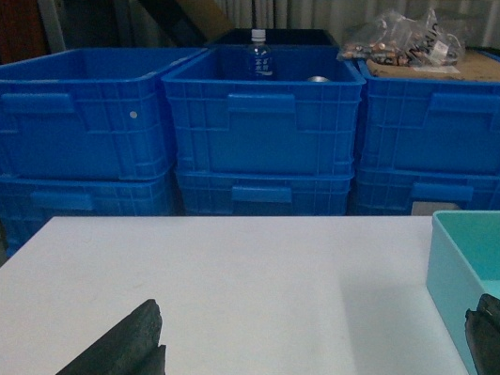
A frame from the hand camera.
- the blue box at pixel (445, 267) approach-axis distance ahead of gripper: 255 mm.
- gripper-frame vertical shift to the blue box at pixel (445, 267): Down: 186 mm.
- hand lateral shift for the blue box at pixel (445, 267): Right: 166 mm.
